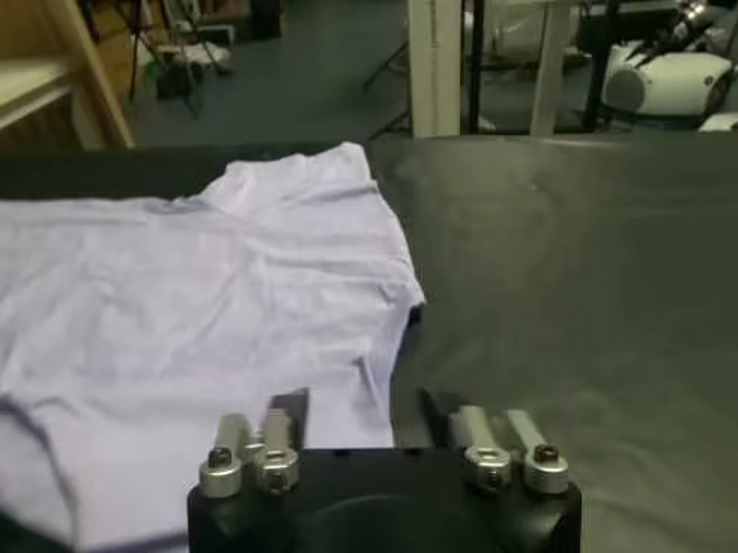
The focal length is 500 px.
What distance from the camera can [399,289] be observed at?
34.7 cm

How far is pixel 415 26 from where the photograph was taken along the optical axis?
43.49 inches

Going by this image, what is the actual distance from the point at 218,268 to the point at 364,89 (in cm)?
312.7

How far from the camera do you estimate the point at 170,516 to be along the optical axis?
0.747ft

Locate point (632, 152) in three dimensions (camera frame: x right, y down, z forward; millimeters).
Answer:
(252, -119, 487)

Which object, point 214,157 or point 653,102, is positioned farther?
point 653,102

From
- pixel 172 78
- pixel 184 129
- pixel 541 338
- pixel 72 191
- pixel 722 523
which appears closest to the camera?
pixel 722 523

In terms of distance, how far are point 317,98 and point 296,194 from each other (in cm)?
297.5

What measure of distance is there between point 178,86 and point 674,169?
11.962 ft

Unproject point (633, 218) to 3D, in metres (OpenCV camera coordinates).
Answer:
(0.210, -0.046, 0.404)

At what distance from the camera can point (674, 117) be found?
7.944ft

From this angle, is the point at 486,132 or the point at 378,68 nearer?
the point at 486,132

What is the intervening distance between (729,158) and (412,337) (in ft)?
1.19

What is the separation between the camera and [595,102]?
83.41 inches

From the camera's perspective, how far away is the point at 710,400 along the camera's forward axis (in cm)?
27.0

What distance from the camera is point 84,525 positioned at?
0.22m

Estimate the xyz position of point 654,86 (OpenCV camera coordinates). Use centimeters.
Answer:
(129.7, -86.3, 231.9)

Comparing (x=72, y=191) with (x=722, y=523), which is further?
(x=72, y=191)

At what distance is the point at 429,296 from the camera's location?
0.35 m

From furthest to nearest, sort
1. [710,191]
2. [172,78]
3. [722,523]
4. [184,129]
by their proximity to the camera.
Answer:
[172,78] > [184,129] > [710,191] > [722,523]

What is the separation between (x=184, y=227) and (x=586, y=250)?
33.8 cm

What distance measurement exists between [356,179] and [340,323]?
20.4 centimetres

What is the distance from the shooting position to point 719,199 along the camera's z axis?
0.41 metres
